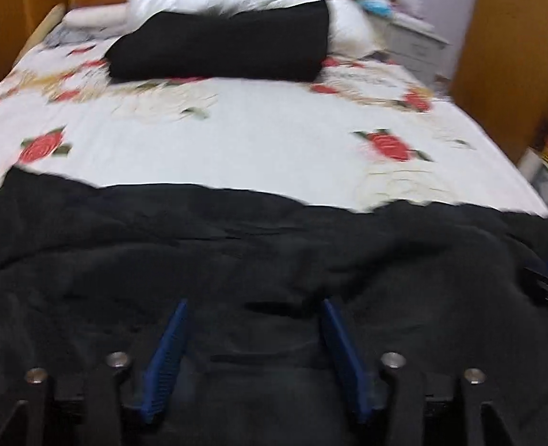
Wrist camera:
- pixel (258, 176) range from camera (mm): 354
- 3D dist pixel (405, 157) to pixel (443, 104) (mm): 474
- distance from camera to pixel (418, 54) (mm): 1134
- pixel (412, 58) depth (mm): 1150
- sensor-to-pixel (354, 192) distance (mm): 363
